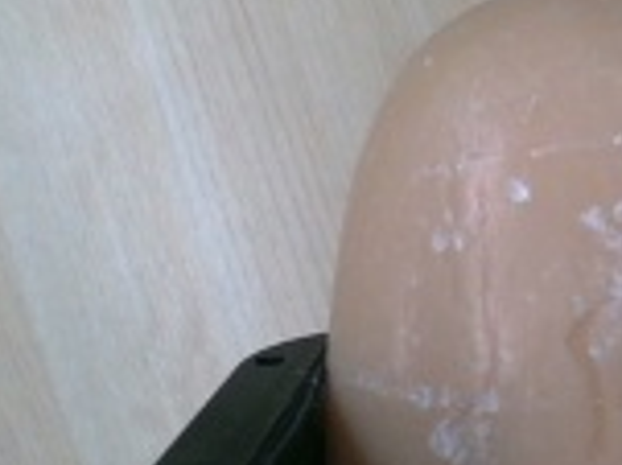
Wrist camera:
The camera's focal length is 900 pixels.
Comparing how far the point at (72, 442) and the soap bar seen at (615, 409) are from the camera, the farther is the point at (72, 442).
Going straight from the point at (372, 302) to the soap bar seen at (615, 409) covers 2 cm.
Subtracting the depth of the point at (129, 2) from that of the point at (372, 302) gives -9 cm.
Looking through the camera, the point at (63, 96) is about 17 cm away.
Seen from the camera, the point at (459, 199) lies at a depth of 7 cm.
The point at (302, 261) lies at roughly 16 cm from the camera.
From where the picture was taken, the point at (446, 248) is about 7 cm away.
